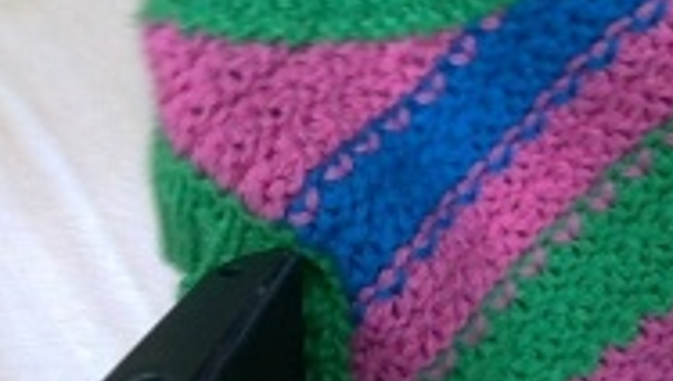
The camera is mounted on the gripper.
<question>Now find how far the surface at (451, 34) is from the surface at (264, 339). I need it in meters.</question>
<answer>Around 0.043 m.</answer>
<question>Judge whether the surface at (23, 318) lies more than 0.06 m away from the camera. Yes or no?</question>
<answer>Yes.</answer>
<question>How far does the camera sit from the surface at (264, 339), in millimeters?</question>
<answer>Around 84 mm.</answer>
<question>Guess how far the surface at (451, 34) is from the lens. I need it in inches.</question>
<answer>Around 3.8 in.</answer>
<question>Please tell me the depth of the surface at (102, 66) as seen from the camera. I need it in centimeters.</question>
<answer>Around 16.0 cm.</answer>
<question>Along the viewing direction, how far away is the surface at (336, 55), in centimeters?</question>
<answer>Around 9.9 cm.</answer>
